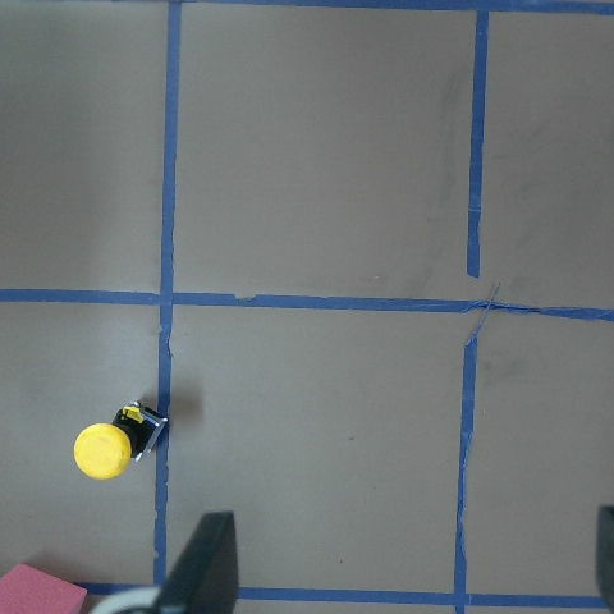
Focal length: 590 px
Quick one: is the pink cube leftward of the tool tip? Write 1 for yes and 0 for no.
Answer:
1
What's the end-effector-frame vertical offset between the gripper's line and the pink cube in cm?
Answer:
down: 17.8
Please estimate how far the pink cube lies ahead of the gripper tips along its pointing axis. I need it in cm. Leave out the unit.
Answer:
25.7
